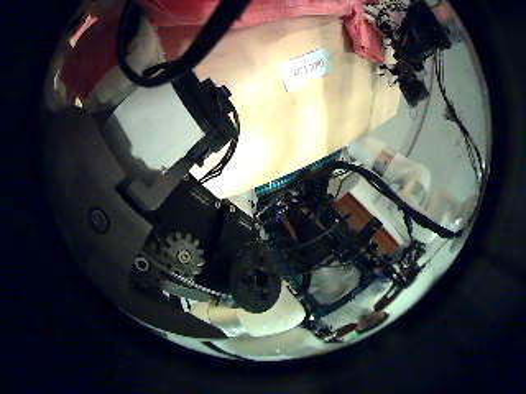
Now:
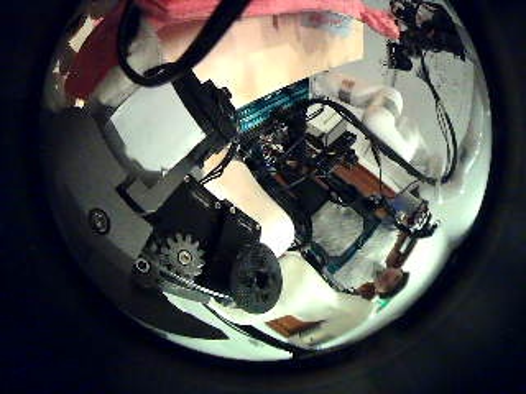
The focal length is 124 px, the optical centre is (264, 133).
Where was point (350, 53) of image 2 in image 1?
[387, 110]
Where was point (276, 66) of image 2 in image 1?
[319, 138]
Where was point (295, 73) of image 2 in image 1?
[335, 142]
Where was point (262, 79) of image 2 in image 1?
[299, 153]
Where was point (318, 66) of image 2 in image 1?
[358, 131]
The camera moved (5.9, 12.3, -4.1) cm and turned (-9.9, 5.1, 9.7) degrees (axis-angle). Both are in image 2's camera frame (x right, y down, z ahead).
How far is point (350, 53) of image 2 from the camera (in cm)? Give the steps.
In image 1: (387, 110)
Lens distortion: too large to triangulate
Depth by eye ≈ 42.5 cm
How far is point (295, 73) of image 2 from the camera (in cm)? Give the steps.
In image 1: (335, 142)
Lens distortion: too large to triangulate
Depth by eye ≈ 33.8 cm
